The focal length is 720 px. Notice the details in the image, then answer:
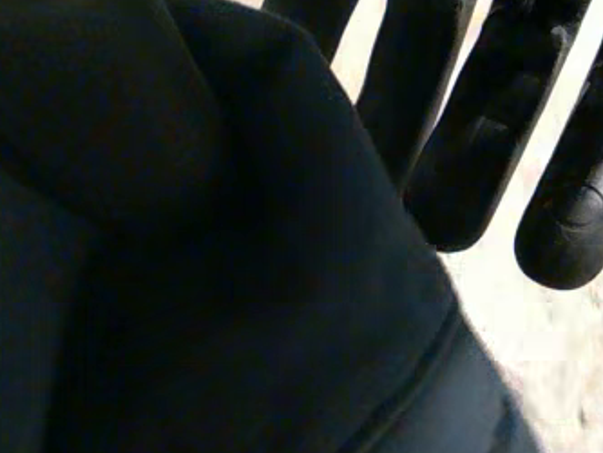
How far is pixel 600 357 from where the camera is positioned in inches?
26.07

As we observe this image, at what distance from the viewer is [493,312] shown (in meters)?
0.69

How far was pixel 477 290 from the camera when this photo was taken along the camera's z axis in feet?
2.30

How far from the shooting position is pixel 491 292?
699 millimetres

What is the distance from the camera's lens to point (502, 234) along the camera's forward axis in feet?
2.34

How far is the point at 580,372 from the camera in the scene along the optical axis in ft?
2.17
